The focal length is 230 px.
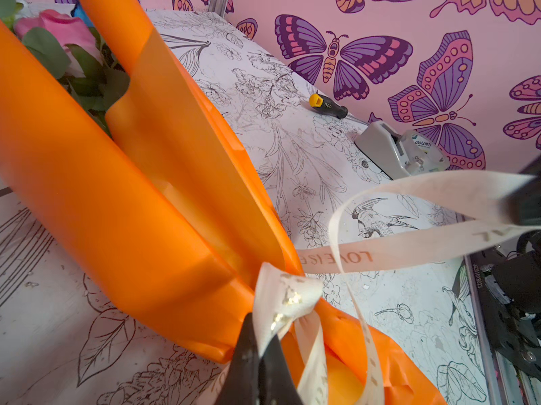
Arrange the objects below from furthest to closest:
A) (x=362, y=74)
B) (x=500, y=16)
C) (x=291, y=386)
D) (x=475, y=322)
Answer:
(x=362, y=74), (x=500, y=16), (x=475, y=322), (x=291, y=386)

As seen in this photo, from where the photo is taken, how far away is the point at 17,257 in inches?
5.47

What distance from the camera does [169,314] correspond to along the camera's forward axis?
4.67 inches

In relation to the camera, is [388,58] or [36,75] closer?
[36,75]

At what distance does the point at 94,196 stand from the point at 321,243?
21.7 cm

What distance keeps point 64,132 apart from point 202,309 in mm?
107

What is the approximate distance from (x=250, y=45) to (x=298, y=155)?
0.356 metres

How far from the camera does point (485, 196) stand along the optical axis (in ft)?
0.373

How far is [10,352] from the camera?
0.116m

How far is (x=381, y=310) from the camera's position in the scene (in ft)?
0.803

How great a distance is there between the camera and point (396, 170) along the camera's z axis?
0.427 meters

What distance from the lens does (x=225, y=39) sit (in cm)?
50.1

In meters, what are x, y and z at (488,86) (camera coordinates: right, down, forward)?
(0.431, -0.216, 0.475)

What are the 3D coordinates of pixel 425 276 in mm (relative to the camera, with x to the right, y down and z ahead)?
(199, 89, 309)

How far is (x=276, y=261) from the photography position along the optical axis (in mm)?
129

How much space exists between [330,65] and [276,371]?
0.647 metres

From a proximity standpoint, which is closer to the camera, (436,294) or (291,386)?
(291,386)
